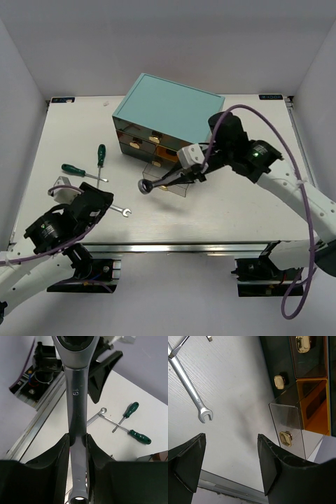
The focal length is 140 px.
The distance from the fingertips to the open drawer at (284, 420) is 17.4cm.
